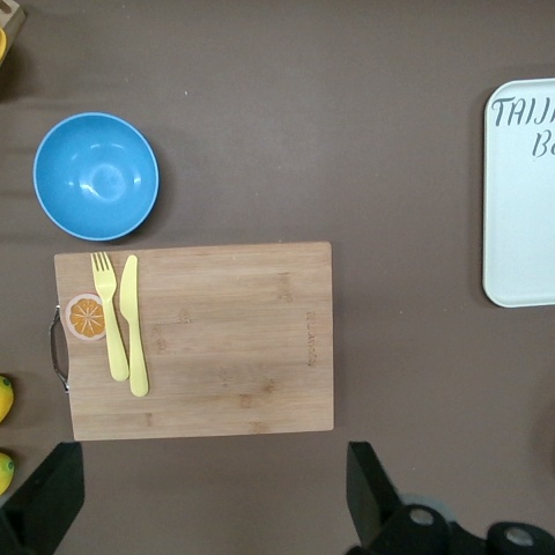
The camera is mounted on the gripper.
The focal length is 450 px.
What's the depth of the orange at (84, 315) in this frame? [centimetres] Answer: 53.9 cm
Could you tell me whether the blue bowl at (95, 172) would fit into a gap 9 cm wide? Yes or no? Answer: no
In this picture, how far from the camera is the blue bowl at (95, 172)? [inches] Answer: 20.4 in
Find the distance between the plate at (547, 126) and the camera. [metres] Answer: 0.528 m
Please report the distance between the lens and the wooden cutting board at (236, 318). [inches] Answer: 21.4 in
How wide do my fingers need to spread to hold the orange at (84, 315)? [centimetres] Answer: 4.6 cm
